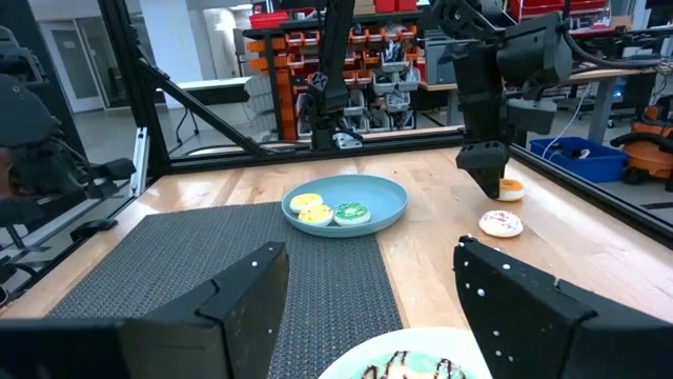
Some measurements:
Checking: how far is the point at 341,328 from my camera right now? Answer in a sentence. As far as I can tell, the point at 341,328 is 293mm from the camera.
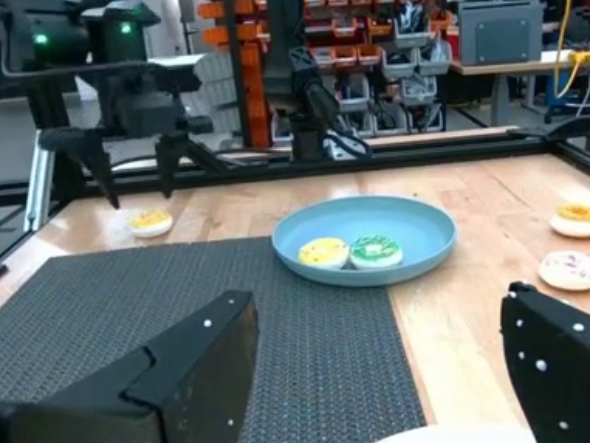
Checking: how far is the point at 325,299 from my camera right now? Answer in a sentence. As far as I can tell, the point at 325,299 is 420mm from the camera.
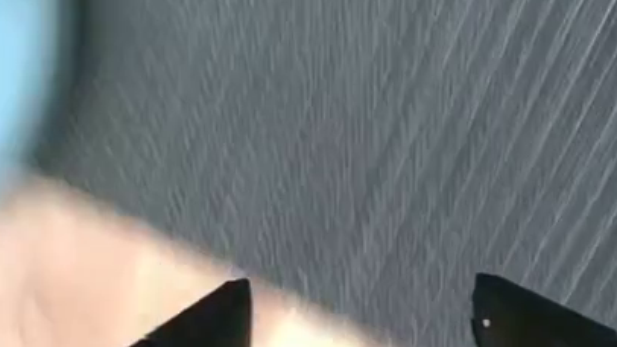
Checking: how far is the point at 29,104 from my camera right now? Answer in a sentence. As far as I can tell, the point at 29,104 is 196mm from the camera.
